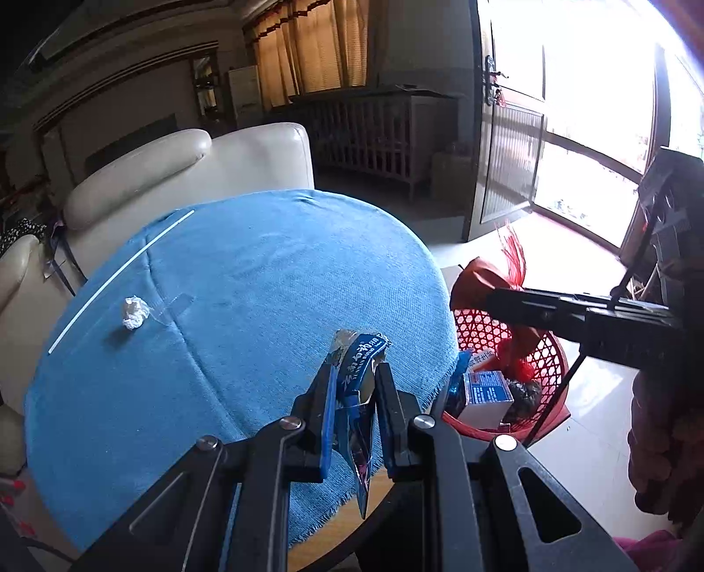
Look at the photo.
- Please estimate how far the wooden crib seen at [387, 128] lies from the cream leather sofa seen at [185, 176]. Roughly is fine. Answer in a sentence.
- It's about 158cm.
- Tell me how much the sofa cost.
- I can't tell the sofa's price from this photo.
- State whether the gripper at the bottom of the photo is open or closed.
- Closed on a shiny wrapper
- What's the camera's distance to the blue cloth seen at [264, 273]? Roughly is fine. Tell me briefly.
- 40cm.
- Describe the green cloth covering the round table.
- The cloth on the round table is blue, not green.
